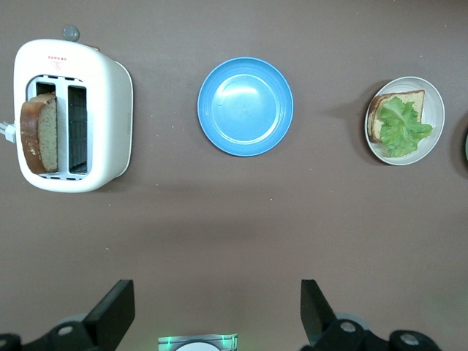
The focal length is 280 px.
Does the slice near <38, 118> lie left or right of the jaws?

left

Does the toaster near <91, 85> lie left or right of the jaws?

left

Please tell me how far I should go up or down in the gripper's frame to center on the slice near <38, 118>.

up by 12 centimetres

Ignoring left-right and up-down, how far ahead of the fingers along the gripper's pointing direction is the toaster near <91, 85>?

26 centimetres

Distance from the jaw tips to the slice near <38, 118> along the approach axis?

20 centimetres

